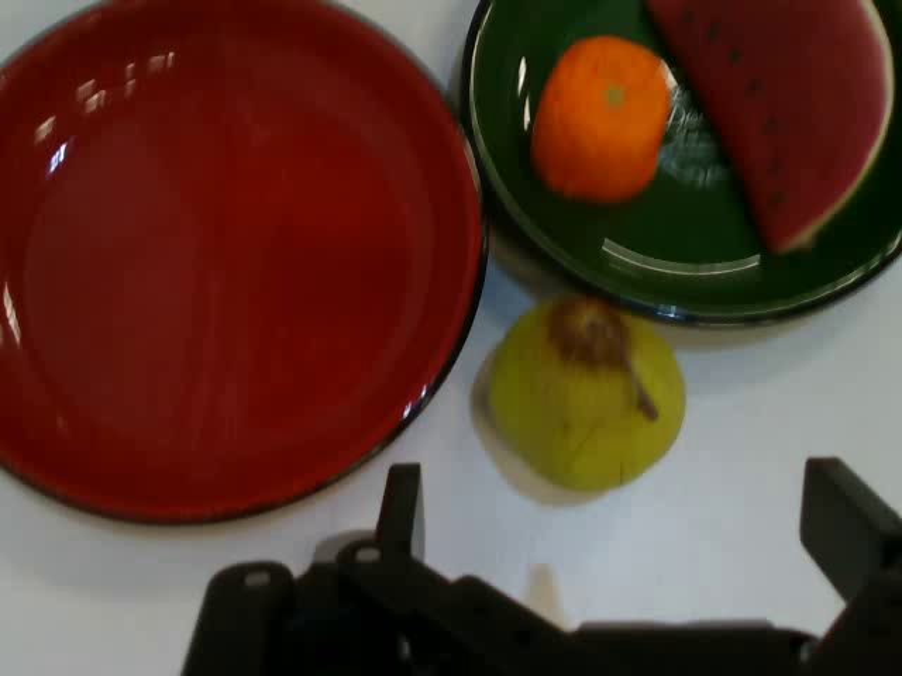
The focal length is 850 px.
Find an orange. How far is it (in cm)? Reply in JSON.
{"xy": [602, 113], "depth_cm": 36.8}
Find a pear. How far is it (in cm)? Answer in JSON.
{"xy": [587, 390], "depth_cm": 30.3}
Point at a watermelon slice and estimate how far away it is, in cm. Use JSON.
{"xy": [791, 76], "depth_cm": 39.0}
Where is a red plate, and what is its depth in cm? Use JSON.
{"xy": [243, 254], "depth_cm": 39.4}
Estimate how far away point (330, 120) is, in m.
0.408
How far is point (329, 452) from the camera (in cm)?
35.3
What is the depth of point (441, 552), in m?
0.362
